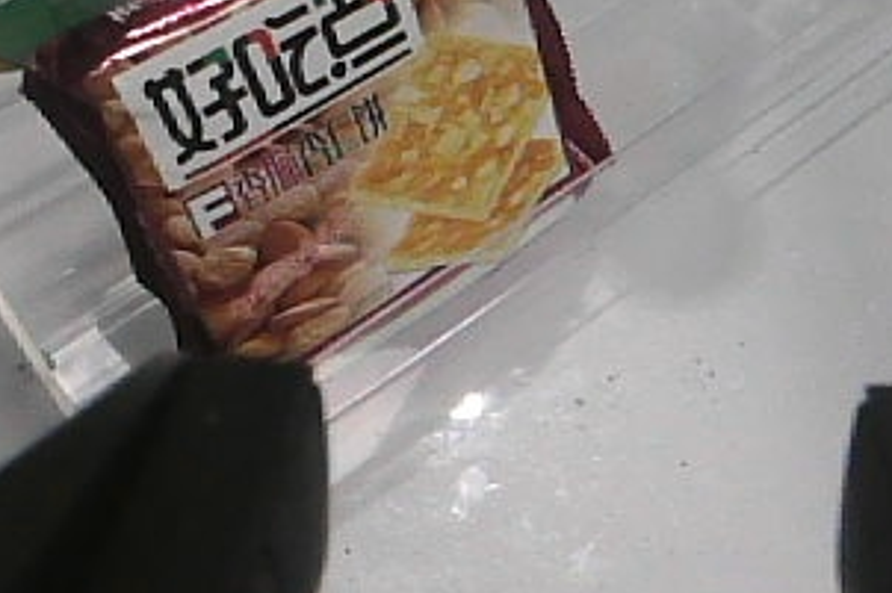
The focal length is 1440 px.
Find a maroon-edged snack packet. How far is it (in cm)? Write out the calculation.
Pixel: (317, 125)
Edges: (124, 228), (548, 7)
Span in pixels = √((548 − 124)² + (228 − 7)²) = 478 px
Physical span ≈ 13.4 cm
Depth = focal length × physical span ÷ span in pixels = 1440 × 13.4 ÷ 478 = 40.4 cm
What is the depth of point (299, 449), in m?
0.107
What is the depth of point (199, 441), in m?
0.101
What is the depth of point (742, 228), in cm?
46.6
